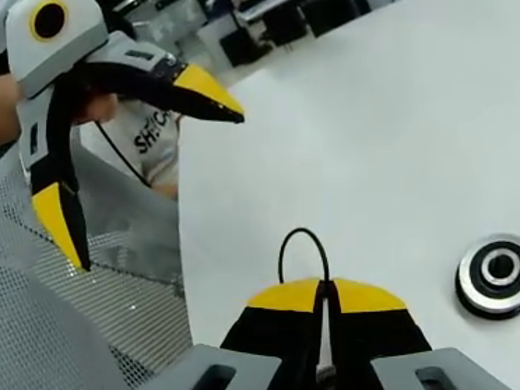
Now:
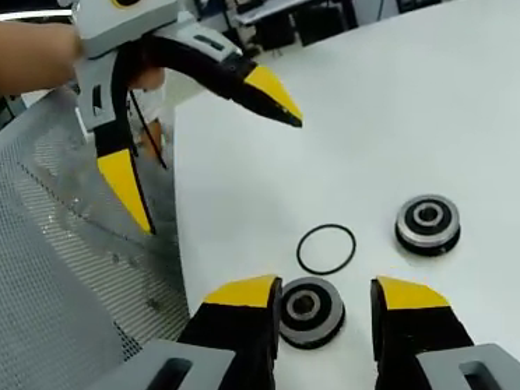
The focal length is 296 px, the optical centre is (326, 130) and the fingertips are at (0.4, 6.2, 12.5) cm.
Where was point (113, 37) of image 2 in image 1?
[45, 72]
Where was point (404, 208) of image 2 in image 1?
[469, 256]
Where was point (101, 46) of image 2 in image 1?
[36, 84]
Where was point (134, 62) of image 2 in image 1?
[78, 93]
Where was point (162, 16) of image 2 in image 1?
[89, 40]
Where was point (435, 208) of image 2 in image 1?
[506, 259]
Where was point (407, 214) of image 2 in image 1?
[472, 264]
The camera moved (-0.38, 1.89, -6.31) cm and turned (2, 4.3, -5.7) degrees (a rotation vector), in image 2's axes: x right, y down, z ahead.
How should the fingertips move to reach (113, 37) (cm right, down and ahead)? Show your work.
Same point in image 1: (45, 72)
Lens distortion: too large to triangulate
Depth ≈ 15.3 cm
Right of the camera ≈ -14.2 cm
Down from the camera ≈ -6.3 cm
Offset = (right, down, depth) - fingertips = (-14.2, -6.3, 15.3) - (0.4, 6.2, 12.5) = (-14.6, -12.5, 2.8) cm
Would closing now pinch that exact spot? no
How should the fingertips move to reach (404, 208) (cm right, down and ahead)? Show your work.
Same point in image 1: (469, 256)
Lens distortion: too large to triangulate
Depth ≈ 19.0 cm
Right of the camera ≈ 5.3 cm
Down from the camera ≈ 5.3 cm
Offset = (right, down, depth) - fingertips = (5.3, 5.3, 19.0) - (0.4, 6.2, 12.5) = (4.9, -0.9, 6.5) cm
Would closing now pinch that exact spot? no
